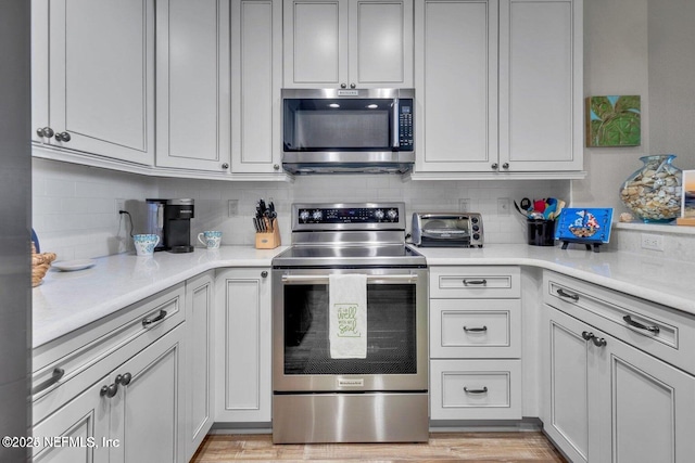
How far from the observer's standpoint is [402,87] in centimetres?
210

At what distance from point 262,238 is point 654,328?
1.79m

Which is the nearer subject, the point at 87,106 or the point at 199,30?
the point at 87,106

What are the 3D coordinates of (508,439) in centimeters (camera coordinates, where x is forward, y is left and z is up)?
(185, -81, -105)

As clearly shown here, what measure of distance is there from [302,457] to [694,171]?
219 cm

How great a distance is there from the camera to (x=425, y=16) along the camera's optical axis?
209cm

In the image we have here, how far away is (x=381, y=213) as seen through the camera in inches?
92.3

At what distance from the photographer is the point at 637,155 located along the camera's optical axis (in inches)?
86.8

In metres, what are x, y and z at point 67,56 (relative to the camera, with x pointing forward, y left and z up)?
(1.22, 0.93, 0.58)

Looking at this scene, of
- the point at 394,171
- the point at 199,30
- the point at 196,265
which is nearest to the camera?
the point at 196,265

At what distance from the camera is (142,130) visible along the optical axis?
1.71 metres

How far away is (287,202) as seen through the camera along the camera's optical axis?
2412 millimetres

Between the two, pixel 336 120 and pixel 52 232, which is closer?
pixel 52 232

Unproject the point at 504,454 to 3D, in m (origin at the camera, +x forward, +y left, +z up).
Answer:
(1.73, -0.74, -1.05)

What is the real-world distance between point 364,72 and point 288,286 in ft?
4.18

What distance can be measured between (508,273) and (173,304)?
1526 mm

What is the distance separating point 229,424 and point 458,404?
1164 mm

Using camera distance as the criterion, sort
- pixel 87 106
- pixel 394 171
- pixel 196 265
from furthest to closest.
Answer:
pixel 394 171, pixel 196 265, pixel 87 106

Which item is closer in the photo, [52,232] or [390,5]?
[52,232]

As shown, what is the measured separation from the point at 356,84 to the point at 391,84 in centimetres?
20

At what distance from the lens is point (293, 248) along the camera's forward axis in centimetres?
222

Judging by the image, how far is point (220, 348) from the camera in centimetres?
181

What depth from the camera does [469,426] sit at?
1.91 meters
